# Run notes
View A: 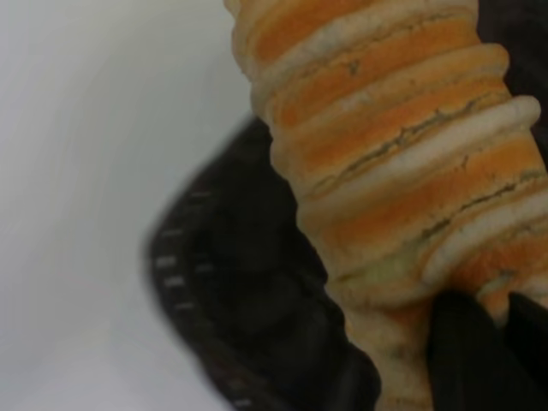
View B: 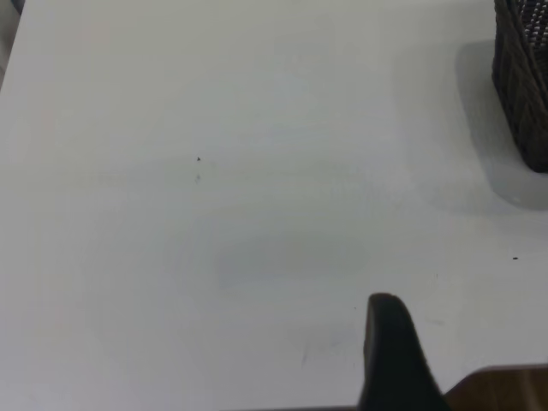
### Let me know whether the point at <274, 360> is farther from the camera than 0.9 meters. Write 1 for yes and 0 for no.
0

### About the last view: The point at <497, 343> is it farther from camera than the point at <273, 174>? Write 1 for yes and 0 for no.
0

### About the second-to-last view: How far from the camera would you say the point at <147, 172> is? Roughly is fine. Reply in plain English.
Maybe 0.30 meters.

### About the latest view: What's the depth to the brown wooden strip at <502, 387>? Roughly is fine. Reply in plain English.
About 0.41 meters.

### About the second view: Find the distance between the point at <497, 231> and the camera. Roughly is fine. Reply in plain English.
0.47 meters from the camera.

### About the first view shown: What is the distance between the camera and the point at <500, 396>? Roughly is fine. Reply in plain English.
The point at <500, 396> sits about 0.09 meters away.

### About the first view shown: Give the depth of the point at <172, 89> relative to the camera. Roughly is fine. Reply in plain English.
It's 0.30 meters away.

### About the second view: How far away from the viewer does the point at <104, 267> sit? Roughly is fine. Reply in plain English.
It's about 0.46 meters away.

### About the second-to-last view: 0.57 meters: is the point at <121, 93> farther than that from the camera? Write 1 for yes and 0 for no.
0

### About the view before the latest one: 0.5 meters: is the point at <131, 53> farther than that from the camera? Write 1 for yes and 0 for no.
0

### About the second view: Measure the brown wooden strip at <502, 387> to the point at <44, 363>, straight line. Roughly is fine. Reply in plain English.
About 0.36 meters apart.

